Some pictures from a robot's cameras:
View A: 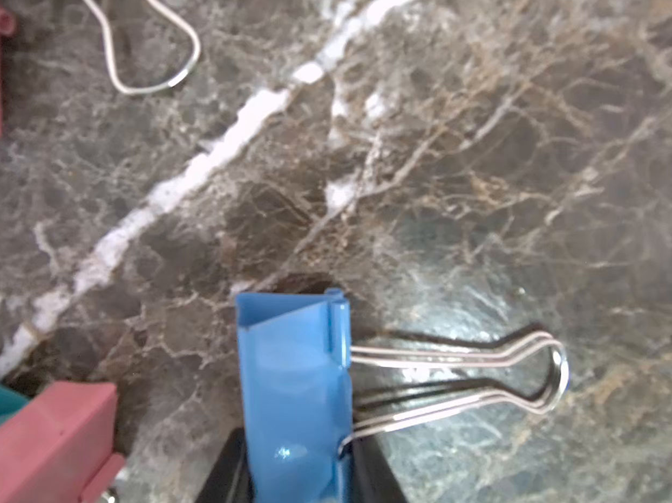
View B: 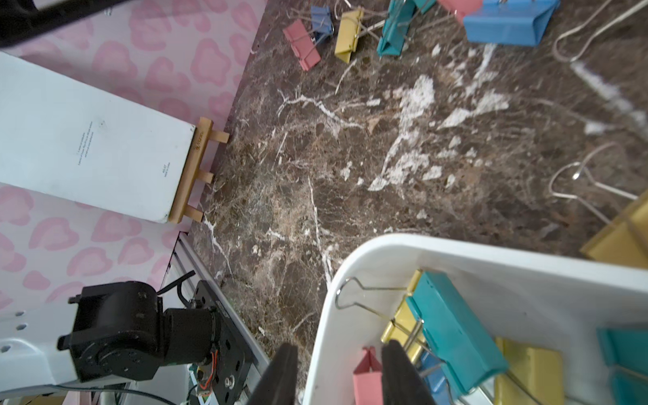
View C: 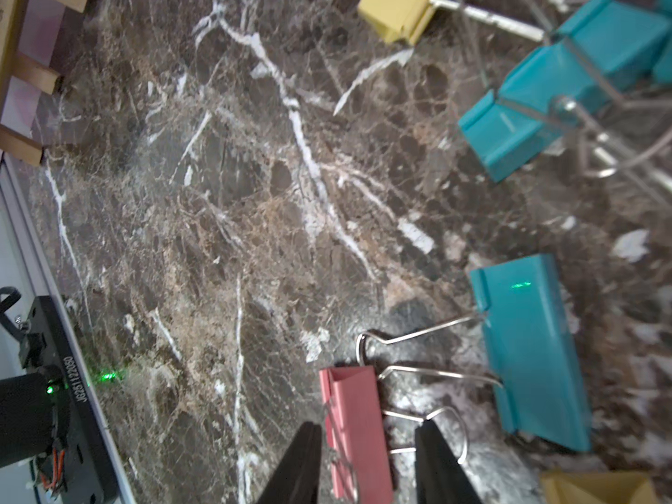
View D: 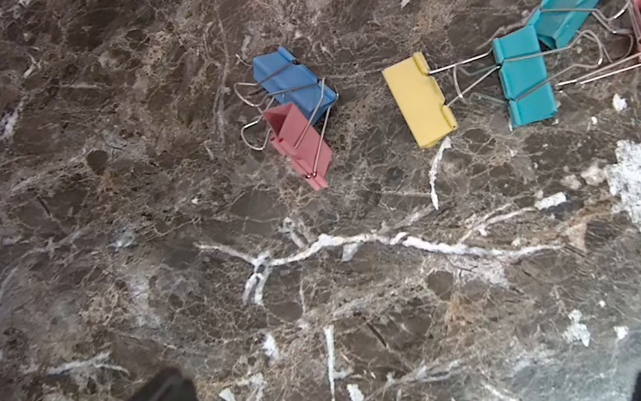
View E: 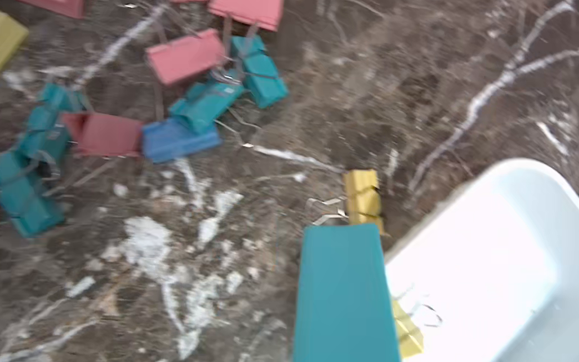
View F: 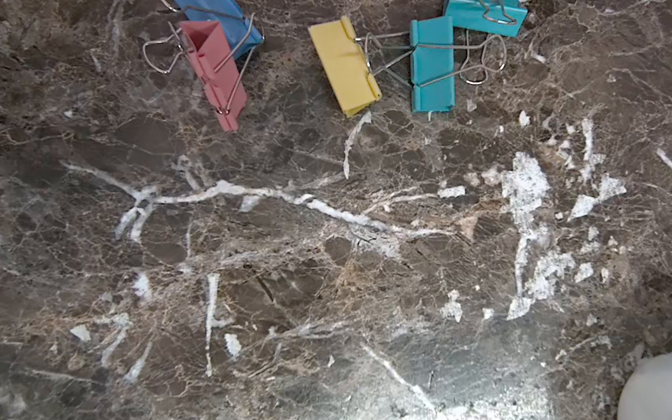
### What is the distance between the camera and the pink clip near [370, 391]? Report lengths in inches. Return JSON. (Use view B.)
{"answer_in": 5.9}

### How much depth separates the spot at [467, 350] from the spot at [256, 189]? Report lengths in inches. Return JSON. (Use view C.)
{"answer_in": 2.6}

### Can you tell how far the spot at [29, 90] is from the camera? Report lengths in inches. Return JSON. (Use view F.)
{"answer_in": 10.7}

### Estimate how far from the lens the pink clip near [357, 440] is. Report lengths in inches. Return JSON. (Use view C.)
{"answer_in": 4.7}

